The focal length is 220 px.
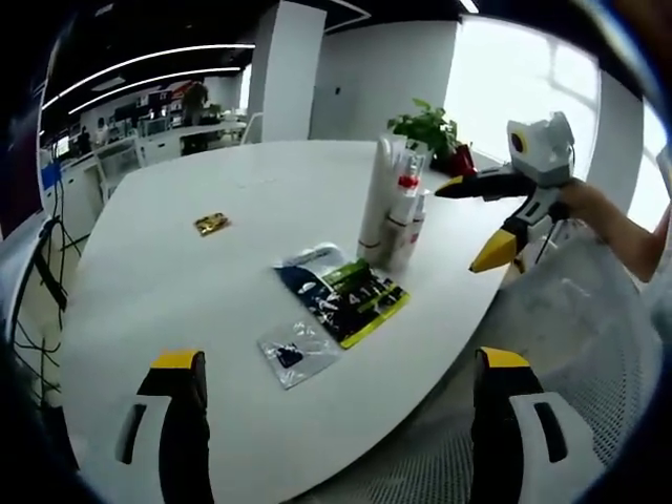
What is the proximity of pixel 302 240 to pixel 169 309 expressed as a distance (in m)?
0.23

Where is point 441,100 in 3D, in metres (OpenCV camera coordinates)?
(1.156, -1.746, 1.929)

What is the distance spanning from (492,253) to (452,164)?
101.3 cm

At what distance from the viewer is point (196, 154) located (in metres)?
0.79

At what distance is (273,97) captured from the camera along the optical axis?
7.187 feet

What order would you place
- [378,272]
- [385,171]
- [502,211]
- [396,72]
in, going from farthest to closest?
[396,72], [502,211], [378,272], [385,171]

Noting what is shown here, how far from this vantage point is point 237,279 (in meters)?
0.27

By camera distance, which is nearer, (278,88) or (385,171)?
(385,171)

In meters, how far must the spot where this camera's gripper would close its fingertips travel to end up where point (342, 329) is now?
0.12

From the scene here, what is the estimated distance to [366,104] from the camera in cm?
258.3

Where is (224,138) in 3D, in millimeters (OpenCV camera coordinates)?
(-1907, -1857, 2921)

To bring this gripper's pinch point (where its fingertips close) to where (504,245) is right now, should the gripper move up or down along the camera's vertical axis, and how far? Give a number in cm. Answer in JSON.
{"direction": "up", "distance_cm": 5.6}

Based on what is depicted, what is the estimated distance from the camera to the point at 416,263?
0.35 metres

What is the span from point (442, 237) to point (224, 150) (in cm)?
97.4

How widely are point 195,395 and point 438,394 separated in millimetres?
218

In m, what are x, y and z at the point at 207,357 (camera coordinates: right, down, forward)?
(-0.136, 0.108, 0.178)

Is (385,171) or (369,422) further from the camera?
(385,171)

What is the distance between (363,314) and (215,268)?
213 mm

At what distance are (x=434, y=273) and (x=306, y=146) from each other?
3.043 feet

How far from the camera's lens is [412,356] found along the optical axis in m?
0.22

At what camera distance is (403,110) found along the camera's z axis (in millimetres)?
2296

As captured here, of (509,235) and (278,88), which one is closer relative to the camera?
(509,235)

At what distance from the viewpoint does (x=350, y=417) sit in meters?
0.16

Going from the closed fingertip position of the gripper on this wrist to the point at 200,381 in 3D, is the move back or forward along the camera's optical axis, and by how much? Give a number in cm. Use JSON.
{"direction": "back", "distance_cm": 5.2}

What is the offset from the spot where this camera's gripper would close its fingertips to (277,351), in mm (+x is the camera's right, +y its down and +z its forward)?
(-61, 50, 78)

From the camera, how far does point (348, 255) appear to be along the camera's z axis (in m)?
0.34

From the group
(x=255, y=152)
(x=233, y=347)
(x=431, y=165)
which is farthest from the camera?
(x=431, y=165)
